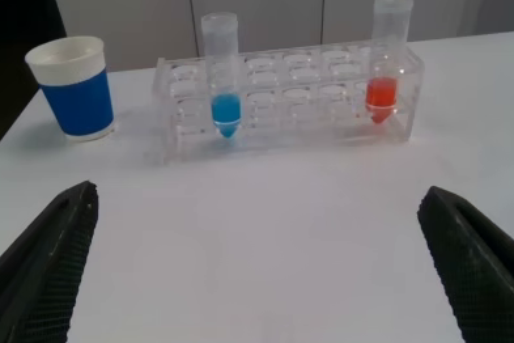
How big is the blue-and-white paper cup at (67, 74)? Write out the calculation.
Real size ≈ 10.7 cm
Endpoints: (62, 38), (77, 139)
Size in the image = √((77 − 62)² + (139 − 38)²) = 102 px
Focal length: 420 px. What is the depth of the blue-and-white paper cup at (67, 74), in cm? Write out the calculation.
Distance = focal length × real size / size in the image = 420 × 10.7 / 102 = 44.1 cm
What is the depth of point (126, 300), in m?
0.291
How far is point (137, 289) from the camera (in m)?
0.297
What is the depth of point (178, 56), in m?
1.353
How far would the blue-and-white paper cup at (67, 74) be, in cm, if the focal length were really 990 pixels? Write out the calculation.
Distance = focal length × real size / size in the image = 990 × 10.7 / 102 = 103.9 cm
